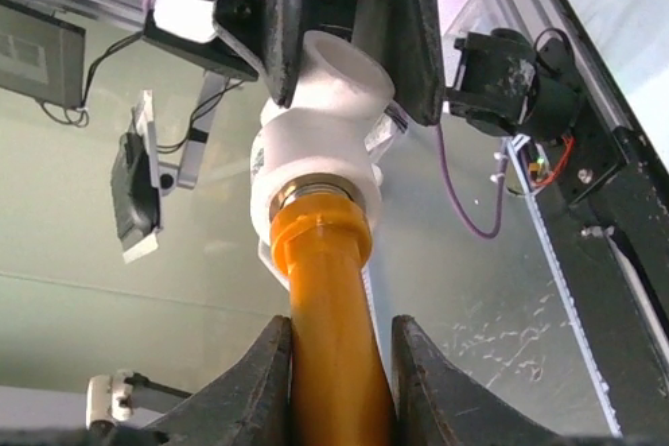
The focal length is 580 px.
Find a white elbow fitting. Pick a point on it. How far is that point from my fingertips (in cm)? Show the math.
Where the fingertips would meet: at (346, 320), depth ≈ 14.9 cm
White elbow fitting: at (314, 131), depth ≈ 16.3 cm
Forward = object depth - fingertip depth = 16.3 - 14.9 = 1.4 cm
Right of the fingertips ≈ -0.9 cm
Down from the fingertips ≈ -5.1 cm
Distance = √(forward² + right² + down²) = √(1.4² + (-0.9)² + (-5.1)²) = 5.4 cm
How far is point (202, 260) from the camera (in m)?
1.646
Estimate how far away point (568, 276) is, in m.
0.566
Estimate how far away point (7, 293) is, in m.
1.587
